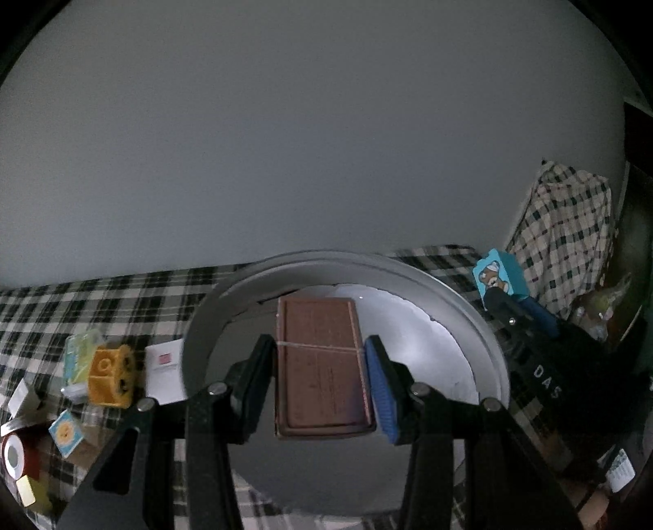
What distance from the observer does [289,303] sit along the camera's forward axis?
0.13m

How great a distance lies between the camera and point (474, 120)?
33.9 cm

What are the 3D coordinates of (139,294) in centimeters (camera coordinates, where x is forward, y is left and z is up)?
(31.1, 27.7, -2.8)

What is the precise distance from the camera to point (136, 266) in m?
0.35

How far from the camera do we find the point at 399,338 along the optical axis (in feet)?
0.89

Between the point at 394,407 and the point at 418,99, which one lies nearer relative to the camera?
the point at 394,407

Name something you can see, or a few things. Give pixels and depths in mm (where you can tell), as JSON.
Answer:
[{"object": "round white basin", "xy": [449, 302], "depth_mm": 254}, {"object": "teal toy brick", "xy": [500, 275]}, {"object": "plaid cloth", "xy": [123, 294], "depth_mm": 303}, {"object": "brown flat box", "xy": [323, 367], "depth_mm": 109}, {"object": "yellow brick", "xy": [112, 377]}]

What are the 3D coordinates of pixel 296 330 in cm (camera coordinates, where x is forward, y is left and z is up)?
(12.2, 1.3, -2.7)

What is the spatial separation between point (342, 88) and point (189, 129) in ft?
0.70

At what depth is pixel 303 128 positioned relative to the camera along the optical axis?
300mm

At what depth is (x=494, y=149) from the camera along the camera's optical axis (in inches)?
15.22

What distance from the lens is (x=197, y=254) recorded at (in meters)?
0.37

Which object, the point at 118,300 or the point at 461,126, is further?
the point at 461,126

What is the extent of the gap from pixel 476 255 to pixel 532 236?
0.22 meters

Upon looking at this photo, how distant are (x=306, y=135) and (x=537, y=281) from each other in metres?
0.65

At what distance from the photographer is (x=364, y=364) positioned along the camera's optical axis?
4.42 inches

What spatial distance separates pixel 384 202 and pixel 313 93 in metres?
0.21

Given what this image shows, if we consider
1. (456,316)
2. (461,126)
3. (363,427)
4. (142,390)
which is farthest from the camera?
(461,126)
